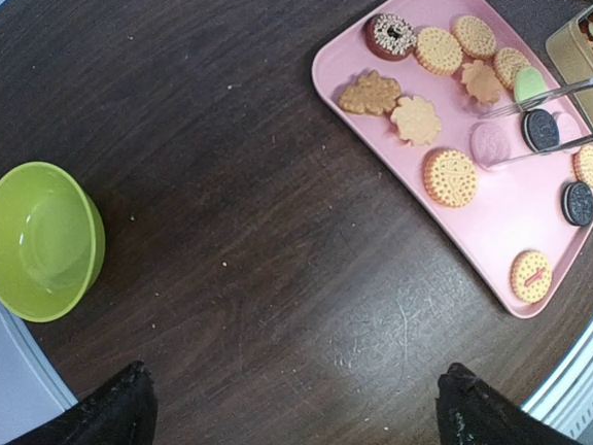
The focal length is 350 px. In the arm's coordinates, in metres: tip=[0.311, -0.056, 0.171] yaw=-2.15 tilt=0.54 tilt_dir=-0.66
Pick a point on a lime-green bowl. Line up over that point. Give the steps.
Lime-green bowl: pixel (42, 238)
Spot straight below the gripper: (284, 303)
Offset right in the picture ≈ -0.200 m
Offset up in the picture ≈ 0.043 m
Picture right, in the arm's axes = (cos(yaw), sin(yaw)) = (cos(-2.15), sin(-2.15)) = (-0.547, -0.837)
Picture up, in the arm's axes = (-sin(yaw), cos(yaw)) = (0.837, -0.547)
Move = offset right · picture right + offset up · picture up = -0.200 · (-0.547, -0.837) + 0.043 · (0.837, -0.547) = (0.145, 0.144) m
New position = tip + move = (0.311, -0.056) + (0.145, 0.144) = (0.456, 0.088) m
Length of the move = √(0.145² + 0.144²) = 0.204 m
Lined up already (within 0.02 m)? 0.204 ≥ 0.02, so no
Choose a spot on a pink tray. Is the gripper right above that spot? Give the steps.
Pink tray: pixel (514, 215)
Spot straight below the gripper: (284, 303)
Offset right in the picture ≈ 0.208 m
Offset up in the picture ≈ 0.068 m
Picture right, in the arm's axes = (cos(yaw), sin(yaw)) = (cos(-2.15), sin(-2.15)) = (-0.547, -0.837)
Picture up, in the arm's axes = (-sin(yaw), cos(yaw)) = (0.837, -0.547)
Move = offset right · picture right + offset up · picture up = 0.208 · (-0.547, -0.837) + 0.068 · (0.837, -0.547) = (-0.057, -0.211) m
New position = tip + move = (0.311, -0.056) + (-0.057, -0.211) = (0.254, -0.267) m
Length of the move = √((-0.057)² + (-0.211)²) = 0.219 m
Lined up (within 0.02 m)? 0.219 ≥ 0.02, so no
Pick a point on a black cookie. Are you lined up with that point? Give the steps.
Black cookie: pixel (578, 205)
Spot straight below the gripper: (284, 303)
Offset right in the picture ≈ 0.293 m
Offset up in the picture ≈ 0.078 m
Picture right, in the arm's axes = (cos(yaw), sin(yaw)) = (cos(-2.15), sin(-2.15)) = (-0.547, -0.837)
Picture up, in the arm's axes = (-sin(yaw), cos(yaw)) = (0.837, -0.547)
Move = offset right · picture right + offset up · picture up = 0.293 · (-0.547, -0.837) + 0.078 · (0.837, -0.547) = (-0.095, -0.288) m
New position = tip + move = (0.311, -0.056) + (-0.095, -0.288) = (0.216, -0.344) m
Length of the move = √((-0.095)² + (-0.288)²) = 0.303 m
Lined up (within 0.02 m)? 0.303 ≥ 0.02, so no
